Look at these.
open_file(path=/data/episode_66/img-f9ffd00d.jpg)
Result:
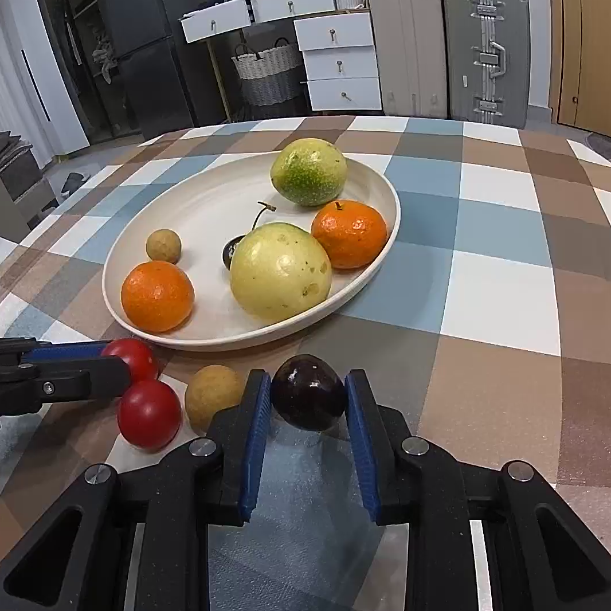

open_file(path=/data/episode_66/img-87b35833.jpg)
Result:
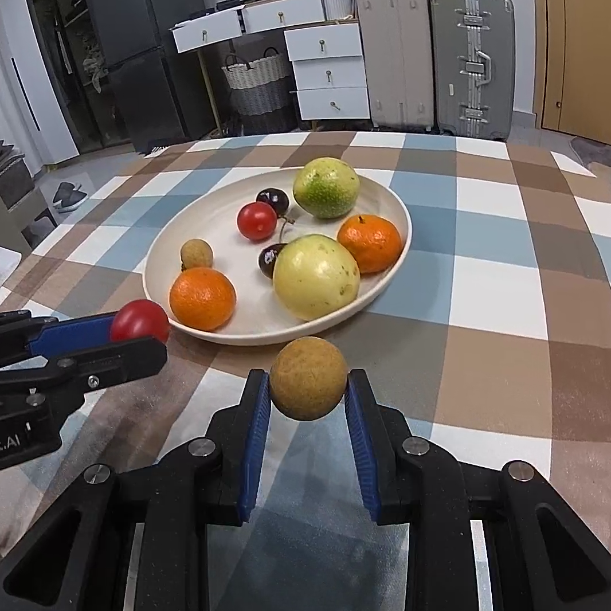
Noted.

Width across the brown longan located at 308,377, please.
about 26 mm
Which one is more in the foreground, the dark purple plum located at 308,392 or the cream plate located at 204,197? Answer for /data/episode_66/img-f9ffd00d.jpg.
the dark purple plum
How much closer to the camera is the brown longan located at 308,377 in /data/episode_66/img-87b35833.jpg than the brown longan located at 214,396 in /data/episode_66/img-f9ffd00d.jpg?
28 mm
